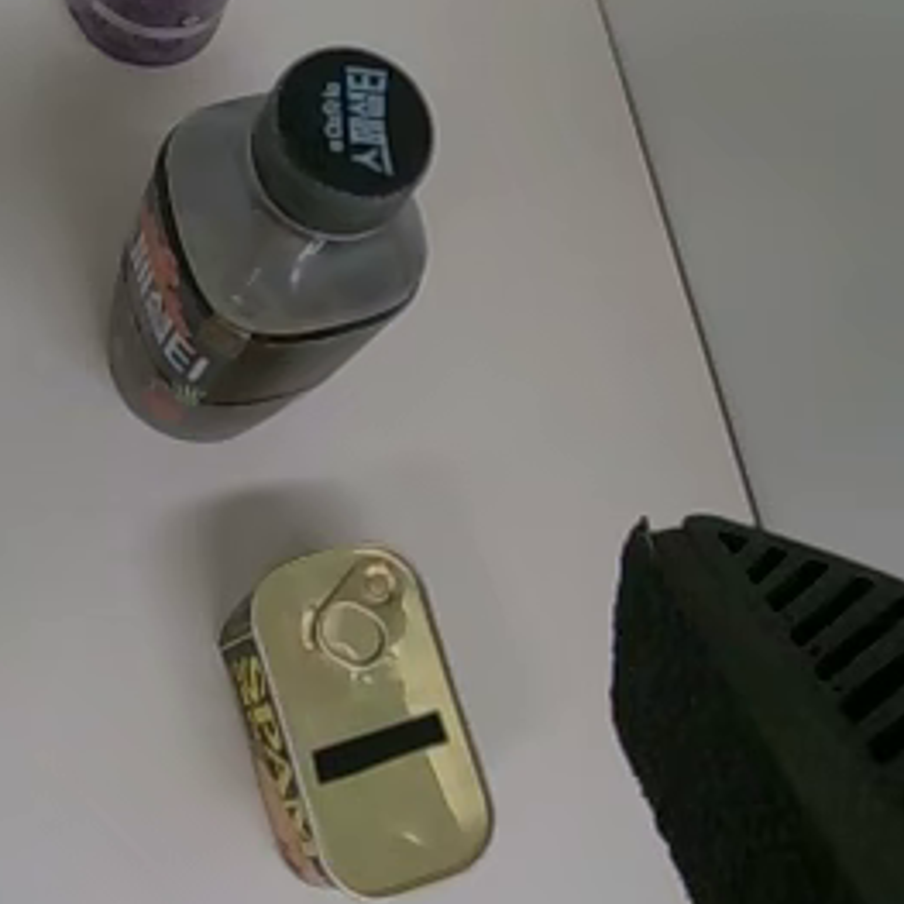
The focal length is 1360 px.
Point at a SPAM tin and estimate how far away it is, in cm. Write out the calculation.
Location: (359, 726)
Opposite edges: (297, 557), (409, 893)
Size in the image = √((409 - 297)² + (893 - 557)²) = 354 px
Real size ≈ 10.1 cm
Depth = focal length · real size / size in the image = 1360 · 10.1 / 354 = 38.8 cm
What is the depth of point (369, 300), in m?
0.34
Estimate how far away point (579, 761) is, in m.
0.46
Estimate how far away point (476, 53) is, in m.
0.52
